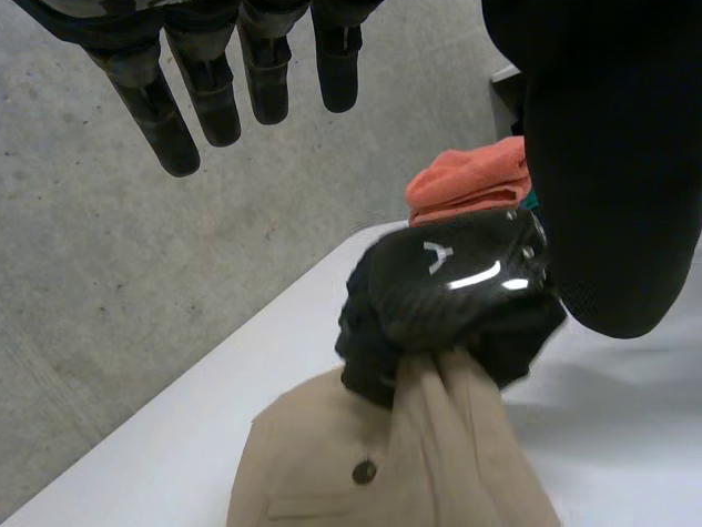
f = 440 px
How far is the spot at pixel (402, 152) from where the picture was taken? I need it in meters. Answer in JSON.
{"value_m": 1.172}

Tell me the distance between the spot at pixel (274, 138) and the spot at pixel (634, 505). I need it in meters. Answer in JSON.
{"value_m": 0.794}

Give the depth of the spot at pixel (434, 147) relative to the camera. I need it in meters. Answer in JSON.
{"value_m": 1.294}

